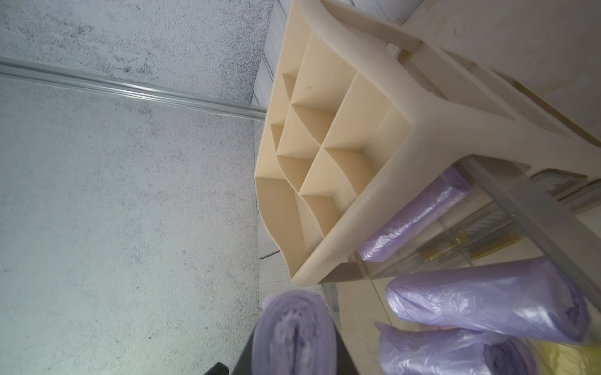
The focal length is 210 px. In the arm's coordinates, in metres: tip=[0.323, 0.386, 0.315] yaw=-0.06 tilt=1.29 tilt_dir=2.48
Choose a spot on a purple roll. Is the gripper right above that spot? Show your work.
Purple roll: pixel (518, 298)
Going straight down, the gripper lands at: (459, 295)
Error right in the picture: about 0.028 m
Error up in the picture: about 0.007 m
Picture right, in the arm's axes = (cos(yaw), sin(yaw)) = (cos(-0.06), sin(-0.06)) = (0.998, -0.060)
Picture up, in the arm's axes = (-sin(yaw), cos(yaw)) = (0.060, 0.998)
Move = error right * picture right + error up * picture up = 0.028 * (0.998, -0.060) + 0.007 * (0.060, 0.998) = (0.028, 0.005) m
Target = tip + move = (0.323, 0.386) + (0.028, 0.005) = (0.351, 0.391) m
Distance to move = sqrt(0.028^2 + 0.005^2) = 0.028 m
Lined up (within 0.02 m)? 0.028 >= 0.02, so no
